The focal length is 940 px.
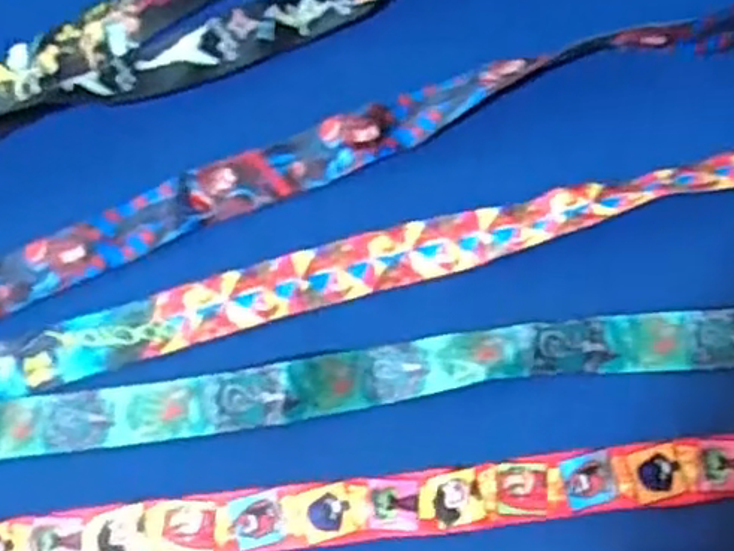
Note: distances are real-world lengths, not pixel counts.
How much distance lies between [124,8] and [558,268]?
172mm

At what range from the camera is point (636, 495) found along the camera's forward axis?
0.961 ft

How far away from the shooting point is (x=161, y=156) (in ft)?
1.11

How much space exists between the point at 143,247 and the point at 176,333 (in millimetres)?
31

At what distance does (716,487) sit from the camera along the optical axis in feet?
0.96

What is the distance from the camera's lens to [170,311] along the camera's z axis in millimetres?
319

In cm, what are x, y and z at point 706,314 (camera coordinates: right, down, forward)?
(11.2, 1.3, 30.1)

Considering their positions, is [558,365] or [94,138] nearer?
[558,365]

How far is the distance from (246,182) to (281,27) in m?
0.06

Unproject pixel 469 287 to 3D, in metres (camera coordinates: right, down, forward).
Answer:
(0.034, 0.004, 0.312)

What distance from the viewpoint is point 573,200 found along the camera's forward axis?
1.010ft

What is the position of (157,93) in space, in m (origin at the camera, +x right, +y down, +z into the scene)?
(-0.070, -0.061, 0.330)

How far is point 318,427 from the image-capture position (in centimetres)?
31.2

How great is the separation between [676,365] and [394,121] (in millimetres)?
125

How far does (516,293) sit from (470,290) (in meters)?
0.02

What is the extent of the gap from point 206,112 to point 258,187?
33 mm

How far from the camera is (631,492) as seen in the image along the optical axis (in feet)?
0.96

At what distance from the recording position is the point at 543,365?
302mm

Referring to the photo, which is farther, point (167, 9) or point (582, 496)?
point (167, 9)

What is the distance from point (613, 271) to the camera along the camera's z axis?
305 millimetres
